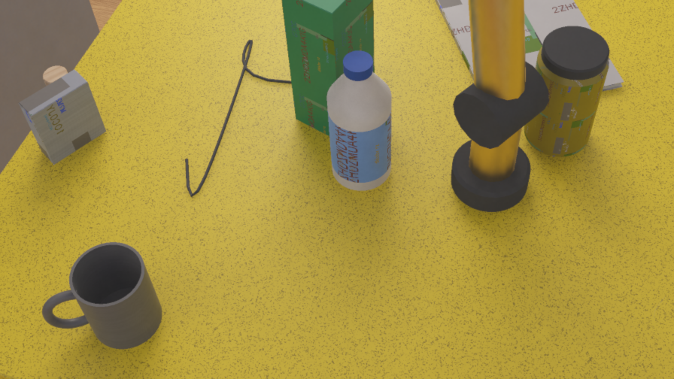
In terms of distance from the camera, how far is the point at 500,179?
3.250ft

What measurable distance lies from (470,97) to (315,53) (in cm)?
18.4

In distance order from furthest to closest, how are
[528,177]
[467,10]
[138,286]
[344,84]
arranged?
1. [467,10]
2. [528,177]
3. [344,84]
4. [138,286]

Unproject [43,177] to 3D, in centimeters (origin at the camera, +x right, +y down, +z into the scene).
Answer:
(-34.2, -1.4, 106.8)

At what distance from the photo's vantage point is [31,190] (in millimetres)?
1057

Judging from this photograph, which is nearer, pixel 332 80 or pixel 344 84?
pixel 344 84

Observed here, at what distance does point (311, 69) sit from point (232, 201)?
17.3 centimetres

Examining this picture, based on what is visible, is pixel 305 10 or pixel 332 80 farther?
pixel 332 80

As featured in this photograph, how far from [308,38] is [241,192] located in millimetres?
194

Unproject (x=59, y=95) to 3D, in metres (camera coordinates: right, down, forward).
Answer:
(-0.309, -0.104, 1.024)

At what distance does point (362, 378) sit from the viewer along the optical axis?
2.955 feet

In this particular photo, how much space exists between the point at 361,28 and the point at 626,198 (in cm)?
34.8

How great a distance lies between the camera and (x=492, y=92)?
0.89m

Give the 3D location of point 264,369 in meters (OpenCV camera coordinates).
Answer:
(-0.072, 0.179, 0.911)

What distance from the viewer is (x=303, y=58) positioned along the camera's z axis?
1004 millimetres

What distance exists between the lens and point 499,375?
0.90 m

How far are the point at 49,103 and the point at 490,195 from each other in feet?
1.62

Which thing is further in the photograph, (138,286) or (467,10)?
(467,10)

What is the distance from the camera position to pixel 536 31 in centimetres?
116.3

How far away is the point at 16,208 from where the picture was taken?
104.3 centimetres

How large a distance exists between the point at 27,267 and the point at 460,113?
492mm

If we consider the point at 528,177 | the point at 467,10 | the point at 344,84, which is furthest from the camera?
the point at 467,10

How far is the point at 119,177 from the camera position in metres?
1.06
